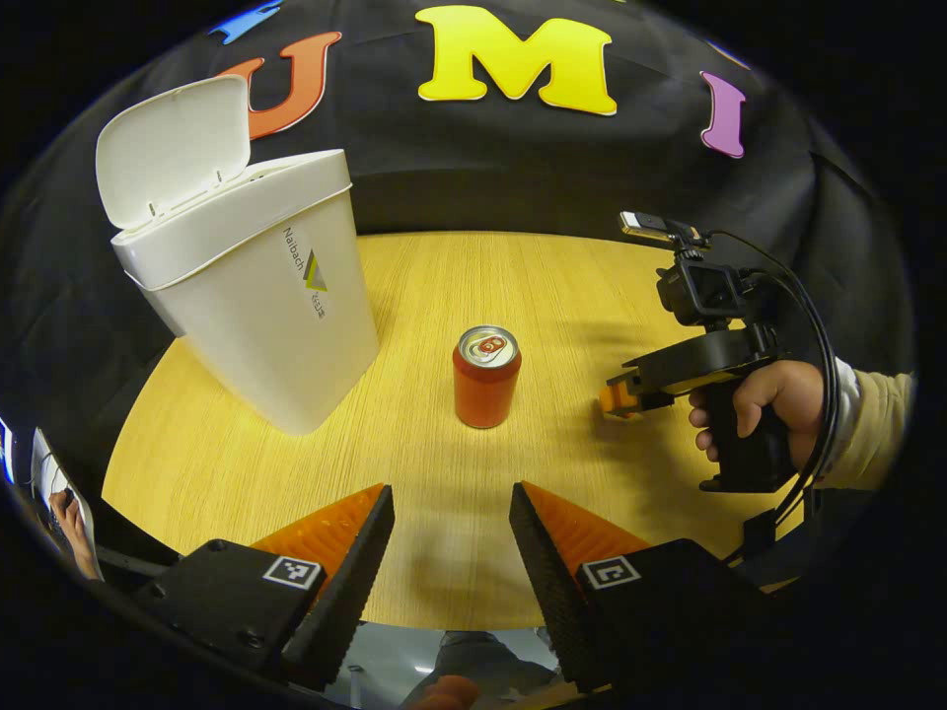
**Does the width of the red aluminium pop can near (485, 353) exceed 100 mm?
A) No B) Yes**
A)

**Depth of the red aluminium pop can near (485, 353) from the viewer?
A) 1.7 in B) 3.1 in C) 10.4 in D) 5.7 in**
C)

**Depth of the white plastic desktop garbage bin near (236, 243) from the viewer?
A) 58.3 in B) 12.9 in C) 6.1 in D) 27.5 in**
C)

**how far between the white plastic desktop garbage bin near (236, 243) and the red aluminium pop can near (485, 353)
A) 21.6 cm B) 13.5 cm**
A)

